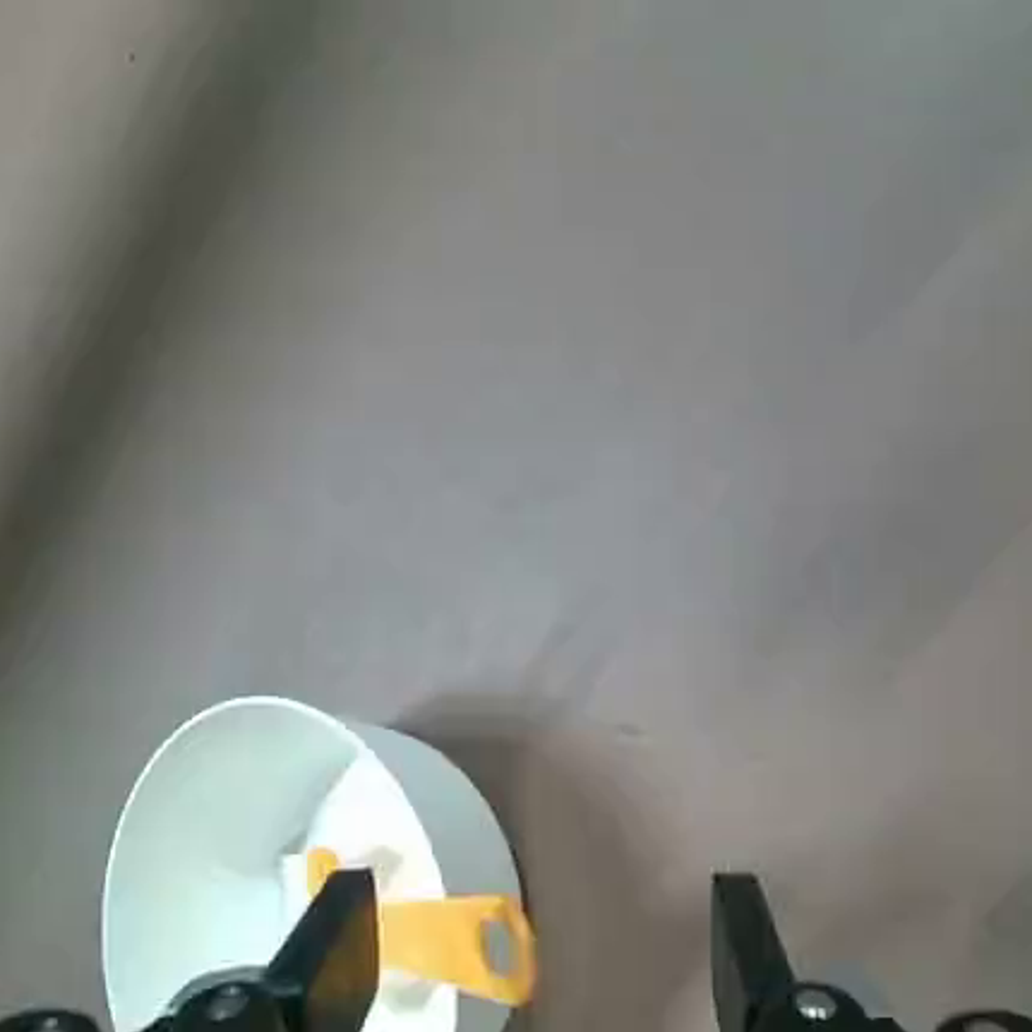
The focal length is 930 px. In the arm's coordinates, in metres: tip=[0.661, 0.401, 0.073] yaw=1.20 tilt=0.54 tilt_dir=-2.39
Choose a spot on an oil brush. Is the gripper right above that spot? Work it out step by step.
Oil brush: pixel (428, 934)
Spot straight below the gripper: (705, 842)
Offset right in the image ~ -0.040 m
Offset up in the image ~ -0.015 m
Image right, in the arm's axes = (cos(yaw), sin(yaw)) = (cos(1.20), sin(1.20)) = (0.362, 0.932)
Image up, in the arm's axes = (-sin(yaw), cos(yaw)) = (-0.932, 0.362)
Move = offset right * image right + offset up * image up = -0.040 * (0.362, 0.932) + (-0.015) * (-0.932, 0.362) = (0.000, -0.043) m
New position = tip + move = (0.661, 0.401) + (0.000, -0.043) = (0.661, 0.358) m
Distance to move = sqrt(0.000**2 + (-0.043)**2) = 0.043 m
Lined up (within 0.02 m)? 0.043 >= 0.02, so no
